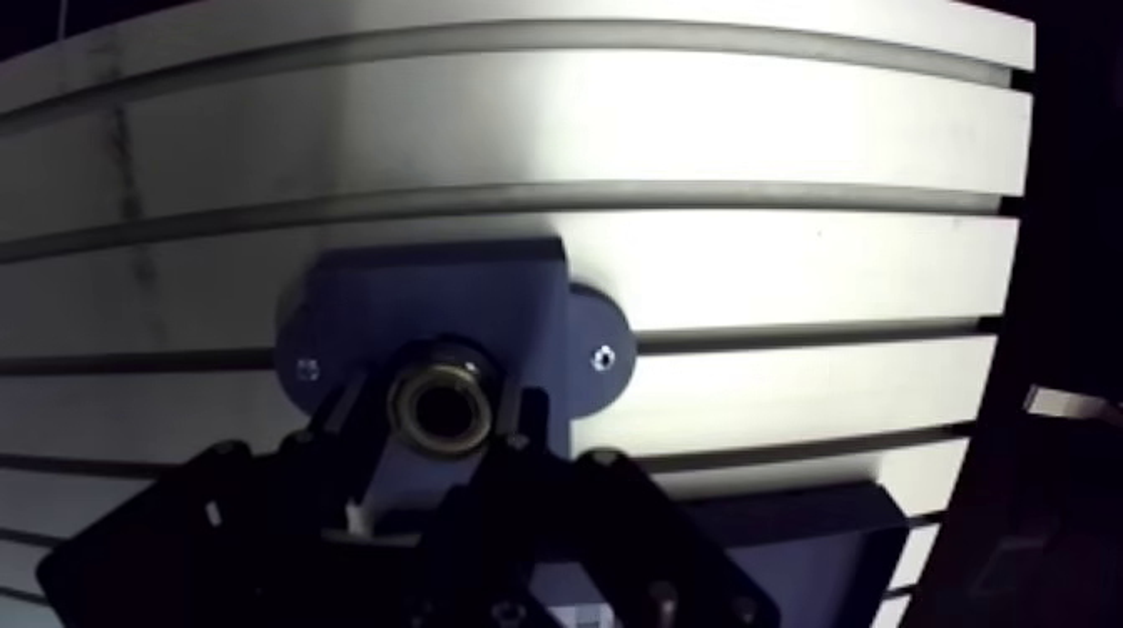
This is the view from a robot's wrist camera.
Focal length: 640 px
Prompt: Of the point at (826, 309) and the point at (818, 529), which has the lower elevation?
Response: the point at (826, 309)

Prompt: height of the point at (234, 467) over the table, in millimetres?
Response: 88 mm

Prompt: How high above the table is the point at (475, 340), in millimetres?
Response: 24 mm

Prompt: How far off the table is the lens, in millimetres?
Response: 193 mm

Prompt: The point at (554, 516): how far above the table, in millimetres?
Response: 92 mm

